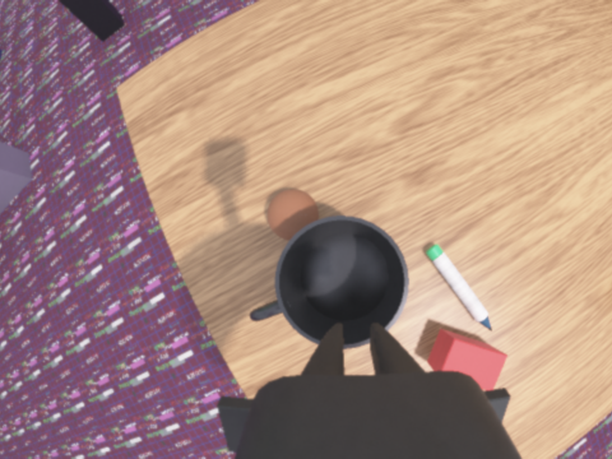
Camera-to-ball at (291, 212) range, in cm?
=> Approximately 29.2 cm.
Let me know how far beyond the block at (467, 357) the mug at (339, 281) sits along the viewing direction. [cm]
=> Approximately 6.7 cm.
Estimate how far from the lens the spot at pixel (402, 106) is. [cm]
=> Approximately 33.7 cm.
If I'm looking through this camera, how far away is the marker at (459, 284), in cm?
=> Approximately 29.8 cm.
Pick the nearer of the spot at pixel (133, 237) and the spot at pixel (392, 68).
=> The spot at pixel (392, 68).
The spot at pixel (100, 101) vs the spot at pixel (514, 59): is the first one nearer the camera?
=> No.
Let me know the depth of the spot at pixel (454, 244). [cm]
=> Approximately 31.6 cm.
